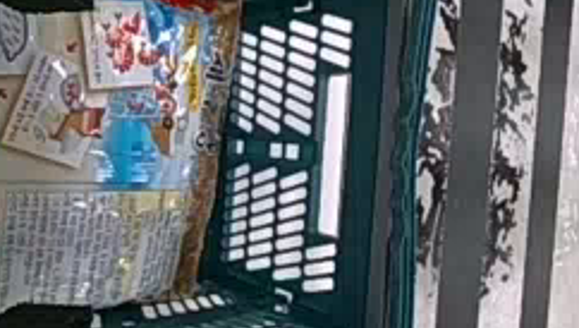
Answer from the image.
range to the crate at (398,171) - 24.5 cm
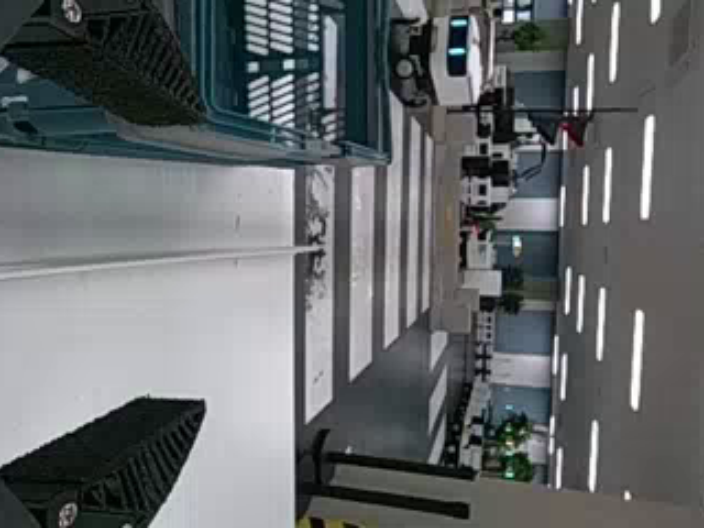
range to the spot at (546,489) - 274.6 cm
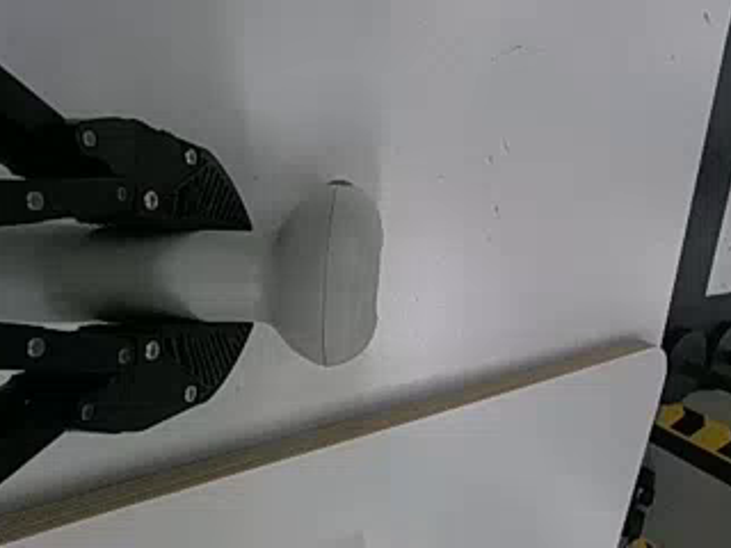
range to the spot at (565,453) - 35.0 cm
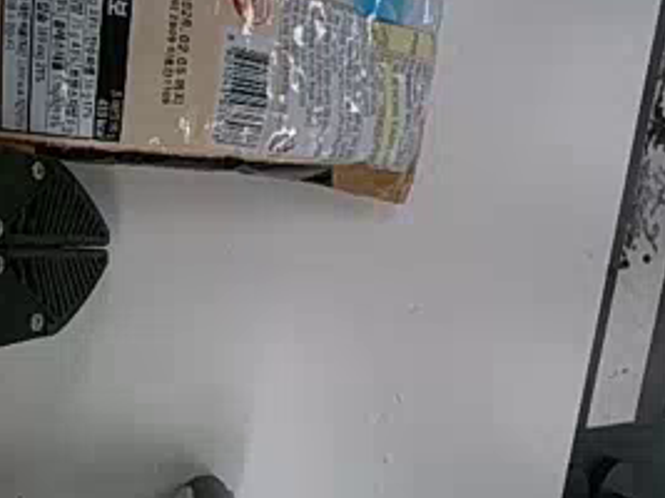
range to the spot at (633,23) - 42.3 cm
